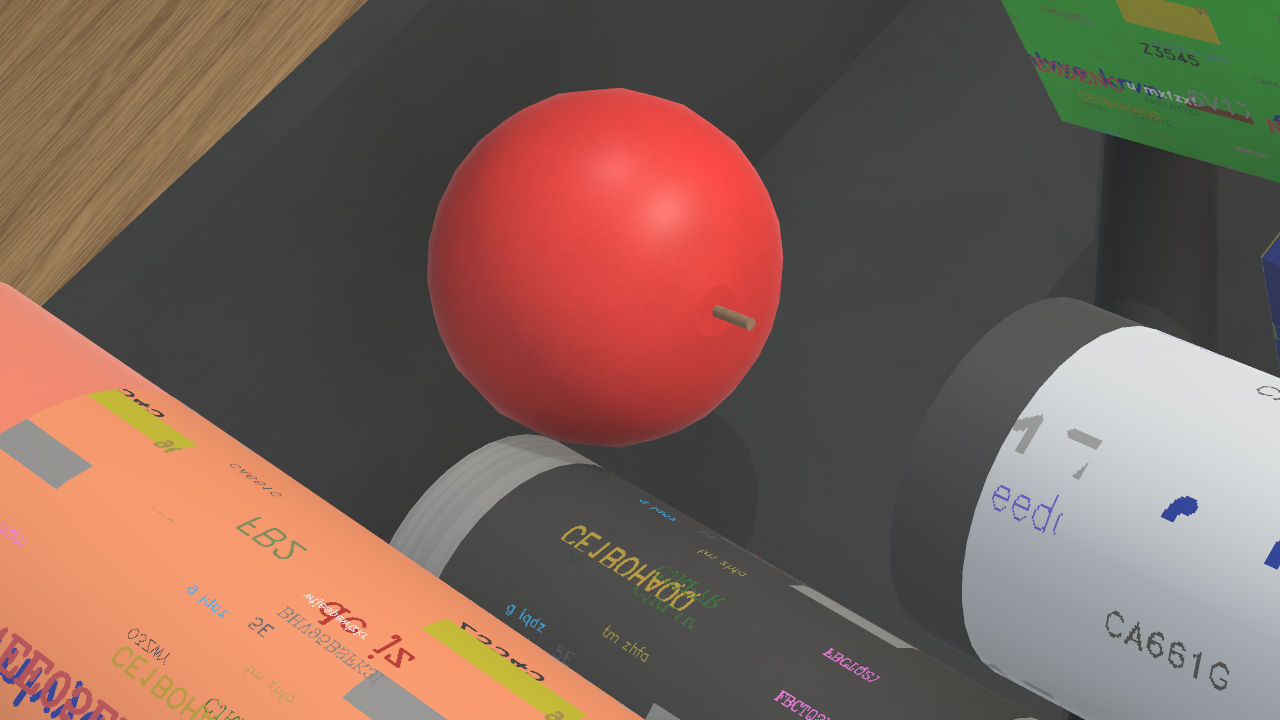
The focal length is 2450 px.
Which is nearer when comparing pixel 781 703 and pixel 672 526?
pixel 781 703

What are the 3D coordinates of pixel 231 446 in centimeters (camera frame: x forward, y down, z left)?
(38.3, 1.4, 6.4)

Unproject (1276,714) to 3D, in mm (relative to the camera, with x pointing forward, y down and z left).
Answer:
(347, 50, -90)

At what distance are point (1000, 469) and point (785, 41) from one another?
253 mm

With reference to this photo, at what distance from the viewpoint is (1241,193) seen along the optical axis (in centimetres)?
57.6

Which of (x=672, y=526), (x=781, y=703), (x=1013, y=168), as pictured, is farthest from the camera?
(x=1013, y=168)

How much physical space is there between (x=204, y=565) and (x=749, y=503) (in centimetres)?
22.4

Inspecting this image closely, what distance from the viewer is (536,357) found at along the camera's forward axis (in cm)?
49.5

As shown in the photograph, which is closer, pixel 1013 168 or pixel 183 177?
pixel 183 177

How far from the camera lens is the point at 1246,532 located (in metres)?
0.352

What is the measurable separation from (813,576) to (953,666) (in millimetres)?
40

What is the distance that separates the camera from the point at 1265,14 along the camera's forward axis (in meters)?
0.441

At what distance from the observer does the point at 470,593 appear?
48.1 centimetres

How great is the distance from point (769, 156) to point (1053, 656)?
0.878 feet

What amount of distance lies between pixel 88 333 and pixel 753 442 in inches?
6.39

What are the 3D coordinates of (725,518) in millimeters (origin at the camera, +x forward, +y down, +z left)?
(556, 36, -19)

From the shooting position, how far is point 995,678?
512 mm

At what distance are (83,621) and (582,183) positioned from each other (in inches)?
6.94

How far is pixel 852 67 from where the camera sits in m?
0.636

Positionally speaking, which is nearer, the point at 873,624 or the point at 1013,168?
the point at 873,624

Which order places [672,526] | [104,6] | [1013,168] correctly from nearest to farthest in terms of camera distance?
[672,526]
[1013,168]
[104,6]

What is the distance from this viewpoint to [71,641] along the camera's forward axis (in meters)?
0.343

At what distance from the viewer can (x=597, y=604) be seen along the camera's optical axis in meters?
0.468
